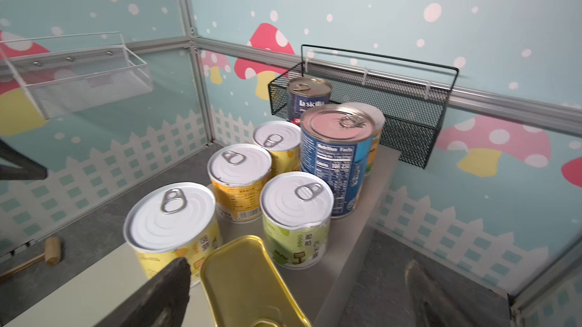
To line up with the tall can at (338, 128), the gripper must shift right.
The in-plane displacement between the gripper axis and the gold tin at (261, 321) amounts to 23 millimeters left and 77 millimeters down.
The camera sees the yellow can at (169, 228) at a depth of 193 millimeters.
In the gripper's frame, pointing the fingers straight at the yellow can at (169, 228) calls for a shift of 109 millimeters left and 59 millimeters down.
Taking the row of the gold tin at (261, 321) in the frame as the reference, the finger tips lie above it.
